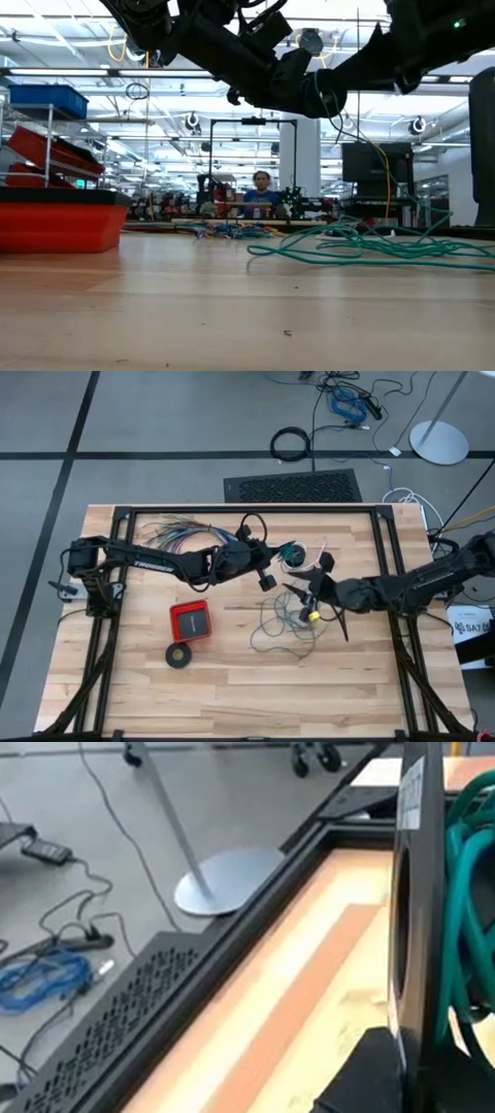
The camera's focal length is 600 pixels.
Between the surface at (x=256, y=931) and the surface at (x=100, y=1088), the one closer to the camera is the surface at (x=100, y=1088).
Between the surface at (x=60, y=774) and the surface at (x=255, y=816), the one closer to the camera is the surface at (x=255, y=816).
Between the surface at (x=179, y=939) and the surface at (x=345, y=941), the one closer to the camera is the surface at (x=345, y=941).
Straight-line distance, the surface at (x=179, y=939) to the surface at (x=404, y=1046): 752 millimeters.
